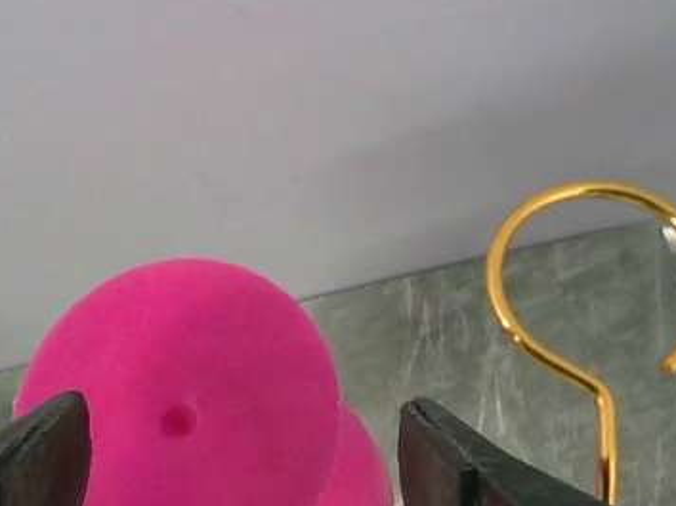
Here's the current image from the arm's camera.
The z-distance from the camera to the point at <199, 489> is 6.1 inches.
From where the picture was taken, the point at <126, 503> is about 6.1 inches away.
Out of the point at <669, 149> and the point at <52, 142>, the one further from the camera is the point at <669, 149>.
